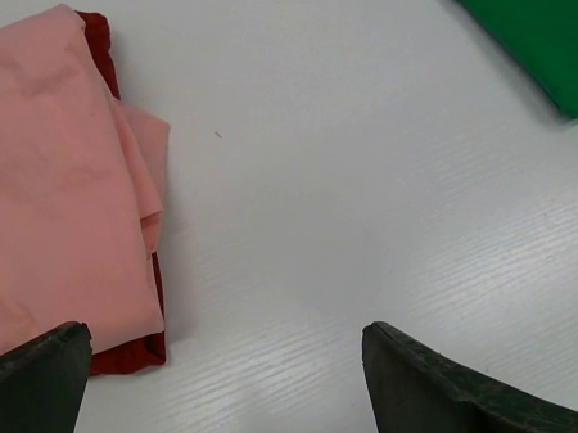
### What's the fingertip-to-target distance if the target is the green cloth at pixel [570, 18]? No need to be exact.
approximately 33 cm

